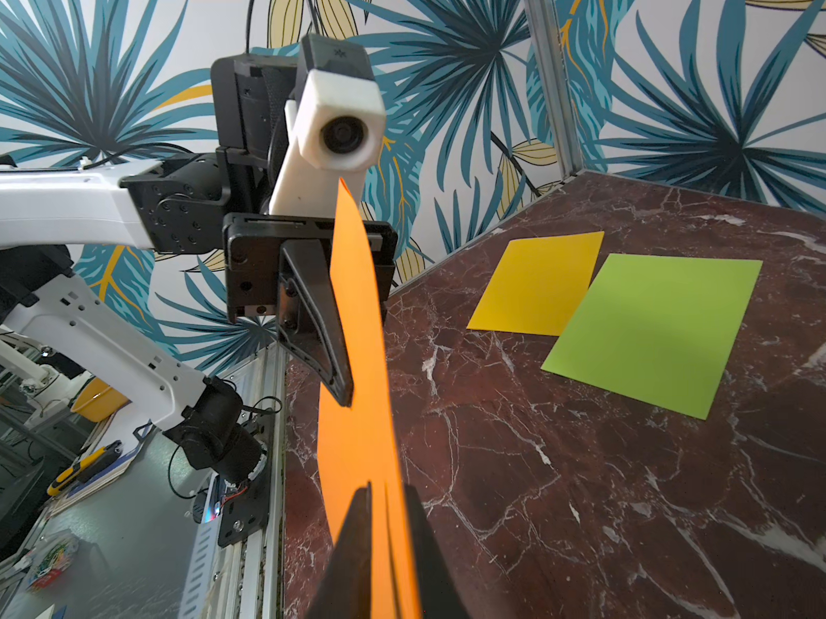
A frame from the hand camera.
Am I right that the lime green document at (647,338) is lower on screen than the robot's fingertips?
no
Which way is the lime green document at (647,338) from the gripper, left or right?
right
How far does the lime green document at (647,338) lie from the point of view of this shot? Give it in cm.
38.1 cm
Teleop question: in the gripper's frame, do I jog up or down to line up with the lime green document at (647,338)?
down
